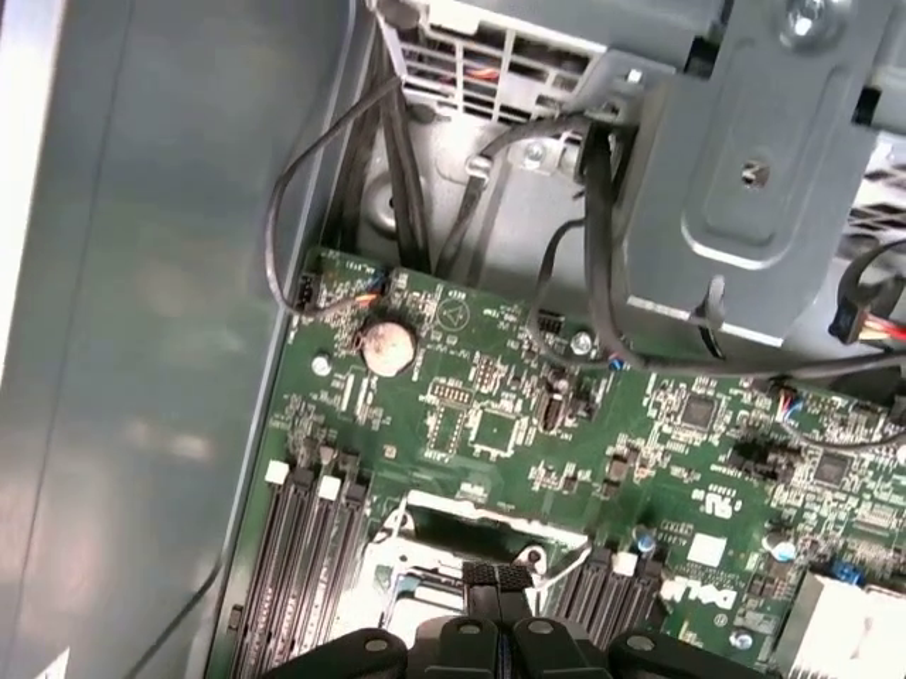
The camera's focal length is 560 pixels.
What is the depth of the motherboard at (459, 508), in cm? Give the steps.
True span ≈ 23.5 cm
Edge pixels: (257, 461), (834, 595)
Span in the image = √((834 − 257)² + (595 − 461)²) = 592 px
Distance from the camera = focal length × true span / span in the image = 560 × 23.5 / 592 = 22.2 cm
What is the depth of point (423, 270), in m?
0.225
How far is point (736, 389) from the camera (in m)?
0.217
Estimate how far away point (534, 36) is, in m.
0.129
